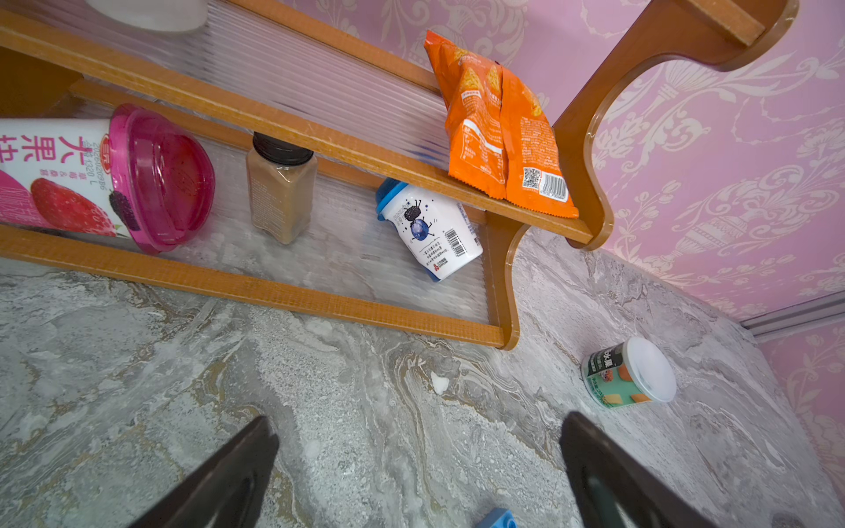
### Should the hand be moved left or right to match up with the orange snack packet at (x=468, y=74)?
right

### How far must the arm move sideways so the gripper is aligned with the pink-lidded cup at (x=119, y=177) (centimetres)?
left by 19.3

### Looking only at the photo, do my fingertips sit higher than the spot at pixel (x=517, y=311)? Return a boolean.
False

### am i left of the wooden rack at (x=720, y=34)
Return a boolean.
True

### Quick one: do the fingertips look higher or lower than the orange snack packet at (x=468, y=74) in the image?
Lower

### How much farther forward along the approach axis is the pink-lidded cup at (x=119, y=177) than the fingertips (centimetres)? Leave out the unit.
13.0

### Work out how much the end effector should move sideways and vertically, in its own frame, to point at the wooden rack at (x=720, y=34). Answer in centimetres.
right by 17.9, up by 12.1

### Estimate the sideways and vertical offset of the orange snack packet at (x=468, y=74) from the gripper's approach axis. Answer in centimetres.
right by 3.6, up by 10.4

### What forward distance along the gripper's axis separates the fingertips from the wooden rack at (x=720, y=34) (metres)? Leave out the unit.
0.150

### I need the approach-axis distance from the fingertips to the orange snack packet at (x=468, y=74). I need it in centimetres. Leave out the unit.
18.8

